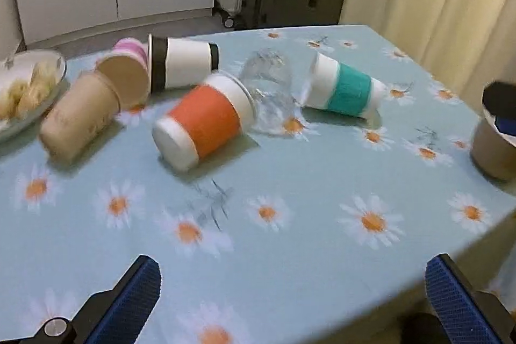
> If the orange-sleeved cup located at (x=201, y=123) and the brown paper cup located at (x=81, y=115) swapped places, would the orange-sleeved cup located at (x=201, y=123) end up farther right in the picture?
no
> Counting items across the picture from one side, which side, right or left, should you count from for the pink-striped cup located at (x=128, y=57) to be counted after the tan mug?
right
> If the teal-sleeved cup located at (x=345, y=86) drifted to the left in the image, would it gain clearance from the orange-sleeved cup located at (x=201, y=123)?
no
> After the wrist spins the camera half a turn around its viewing axis, where would the tan mug be relative to the brown paper cup located at (x=81, y=115): right or left?
left
> Rotate this image 180 degrees: would the black-banded white cup located at (x=184, y=62) then appear lower than the tan mug?
yes
